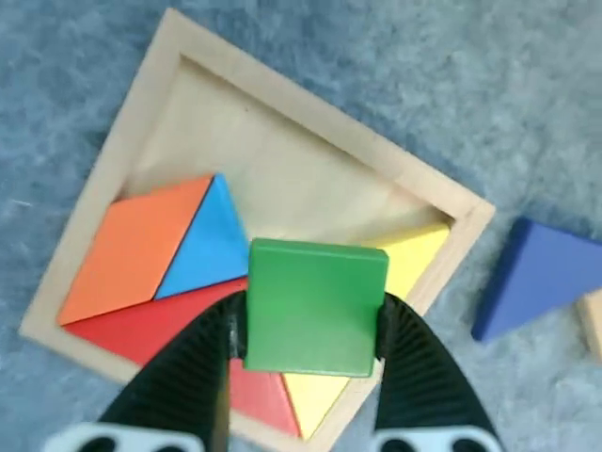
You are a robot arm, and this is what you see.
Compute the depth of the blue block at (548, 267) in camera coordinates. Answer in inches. 5.8 in
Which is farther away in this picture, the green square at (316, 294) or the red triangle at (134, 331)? the red triangle
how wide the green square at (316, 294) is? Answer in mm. 34 mm
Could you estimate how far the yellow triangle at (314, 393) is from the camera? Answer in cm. 15.9 cm
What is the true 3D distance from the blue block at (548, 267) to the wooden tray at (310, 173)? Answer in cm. 8.9 cm
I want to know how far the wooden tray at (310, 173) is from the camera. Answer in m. 0.145 m
